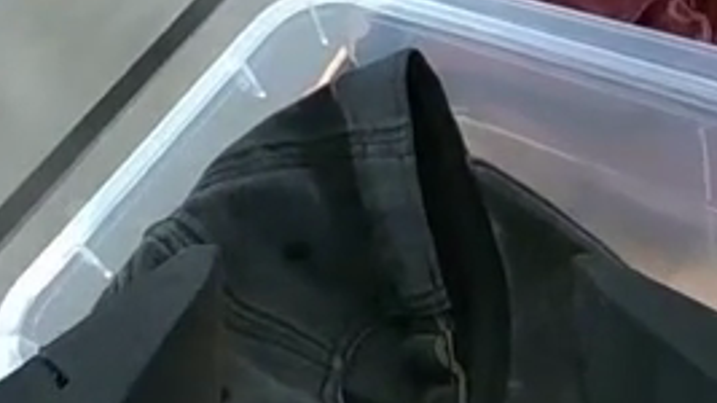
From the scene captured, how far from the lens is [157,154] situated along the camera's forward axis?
30.3cm

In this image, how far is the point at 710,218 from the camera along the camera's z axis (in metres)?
0.293

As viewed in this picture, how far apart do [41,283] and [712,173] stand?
0.710ft

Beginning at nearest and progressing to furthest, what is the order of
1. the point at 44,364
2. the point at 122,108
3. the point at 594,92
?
1. the point at 44,364
2. the point at 594,92
3. the point at 122,108

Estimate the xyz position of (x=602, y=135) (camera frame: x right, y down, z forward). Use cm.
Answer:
(8.2, -2.3, 29.5)

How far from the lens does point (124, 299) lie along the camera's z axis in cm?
8.8

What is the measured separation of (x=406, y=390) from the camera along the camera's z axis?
0.319m

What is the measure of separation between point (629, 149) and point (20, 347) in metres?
0.206

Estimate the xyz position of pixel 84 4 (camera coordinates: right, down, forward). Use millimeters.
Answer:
(-685, -493, 2117)

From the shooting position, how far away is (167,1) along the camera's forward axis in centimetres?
205.0

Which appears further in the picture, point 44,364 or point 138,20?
point 138,20

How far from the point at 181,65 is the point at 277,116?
5.371 ft

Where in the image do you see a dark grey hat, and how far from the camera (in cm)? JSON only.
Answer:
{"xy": [398, 291], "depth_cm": 32.2}

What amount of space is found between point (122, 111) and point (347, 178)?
5.365 ft

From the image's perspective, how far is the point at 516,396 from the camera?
0.314 m

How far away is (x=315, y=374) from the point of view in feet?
1.006

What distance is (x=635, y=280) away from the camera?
98mm

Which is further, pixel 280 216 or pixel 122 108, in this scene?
pixel 122 108
